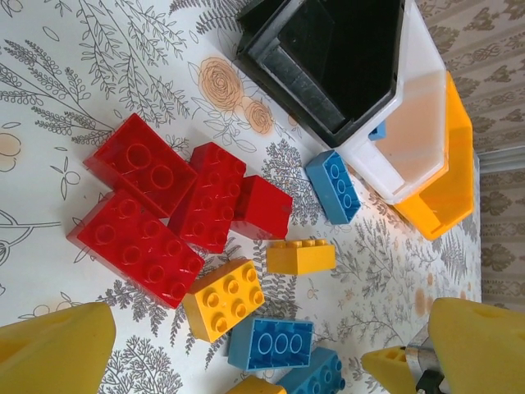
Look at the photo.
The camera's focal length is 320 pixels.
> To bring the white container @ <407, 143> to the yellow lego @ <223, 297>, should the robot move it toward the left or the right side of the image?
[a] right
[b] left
b
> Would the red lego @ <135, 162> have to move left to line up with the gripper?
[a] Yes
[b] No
b
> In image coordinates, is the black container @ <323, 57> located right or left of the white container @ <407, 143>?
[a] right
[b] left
b
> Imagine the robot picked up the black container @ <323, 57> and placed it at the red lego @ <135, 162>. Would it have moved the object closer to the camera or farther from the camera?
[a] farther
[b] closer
b
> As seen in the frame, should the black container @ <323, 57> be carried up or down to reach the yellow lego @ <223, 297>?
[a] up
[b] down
b
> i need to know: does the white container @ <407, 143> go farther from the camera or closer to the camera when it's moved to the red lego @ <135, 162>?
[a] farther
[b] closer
b
